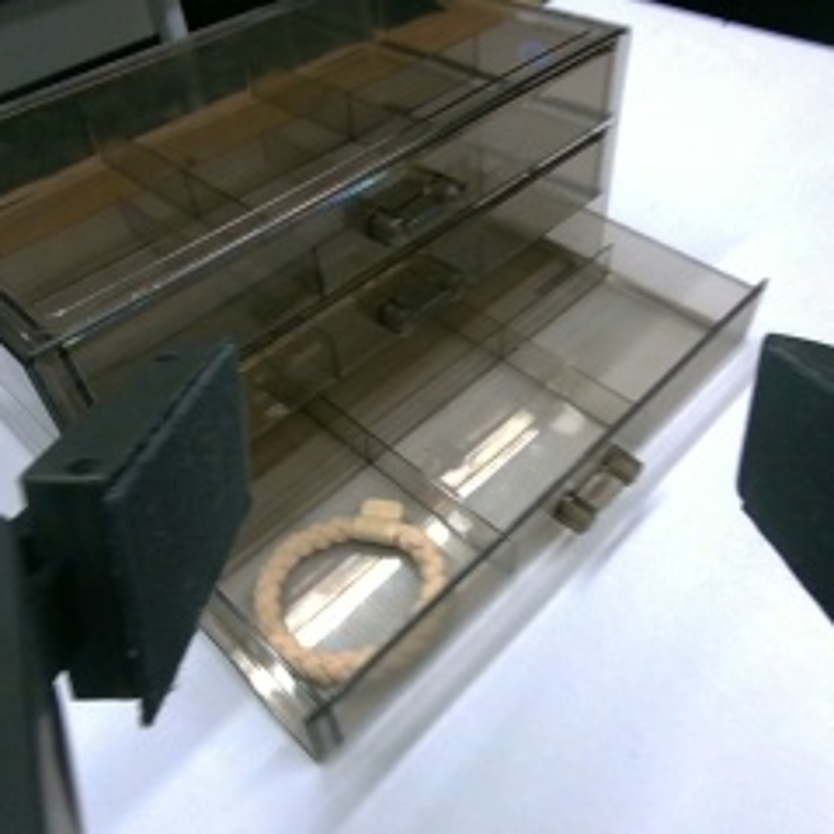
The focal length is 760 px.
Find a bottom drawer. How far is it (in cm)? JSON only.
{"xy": [460, 401], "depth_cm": 29.2}
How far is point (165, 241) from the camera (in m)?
0.304
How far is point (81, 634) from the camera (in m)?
0.077
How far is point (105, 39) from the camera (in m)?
1.671
